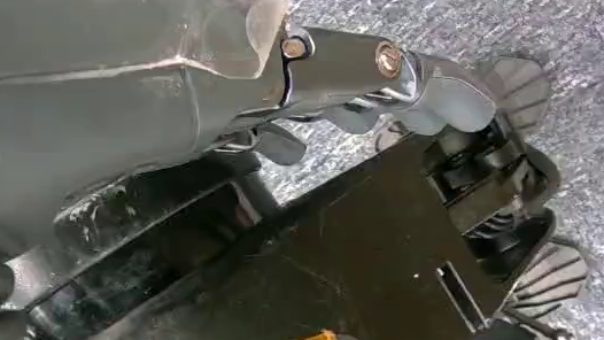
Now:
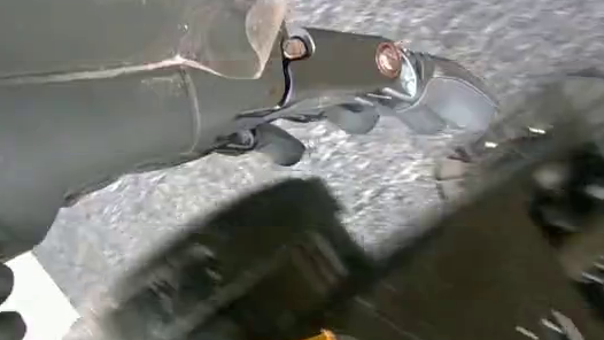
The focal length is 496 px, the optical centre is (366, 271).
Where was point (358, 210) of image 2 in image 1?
[301, 179]
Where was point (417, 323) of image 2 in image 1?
[320, 265]
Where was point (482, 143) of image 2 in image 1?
hidden
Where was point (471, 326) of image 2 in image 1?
[368, 271]
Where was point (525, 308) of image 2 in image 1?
[419, 258]
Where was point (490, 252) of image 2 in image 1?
[389, 208]
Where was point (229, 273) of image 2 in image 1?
[150, 215]
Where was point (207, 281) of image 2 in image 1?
[130, 221]
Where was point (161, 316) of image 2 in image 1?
[88, 250]
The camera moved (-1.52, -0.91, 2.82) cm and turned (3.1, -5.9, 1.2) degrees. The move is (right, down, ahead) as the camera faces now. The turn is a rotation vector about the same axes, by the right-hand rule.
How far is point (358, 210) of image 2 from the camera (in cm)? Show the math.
Same point in image 1: (301, 179)
Lens distortion: small
Corrected for the turn = (301, 179) rotated by (-3.1, 5.9, -1.2) degrees = (351, 208)
Shift in x = 351 - 358 = -7 px, too small to triangulate
Depth ~ 85.9 cm
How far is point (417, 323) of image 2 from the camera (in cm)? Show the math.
Same point in image 1: (320, 265)
Lens distortion: small
Corrected for the turn = (320, 265) rotated by (-3.1, 5.9, -1.2) degrees = (371, 292)
Shift in x = 371 - 417 = -46 px
Pixels from centre = 371 - 366 = 5 px
Depth = (focal length * move right - pixels from centre * move ahead) / shift = (496 * (-1.52) - 5 * 2.82) / (-46) = (-753.92 - 14.1) / (-46) = -768.02 / (-46) = 16.7 cm
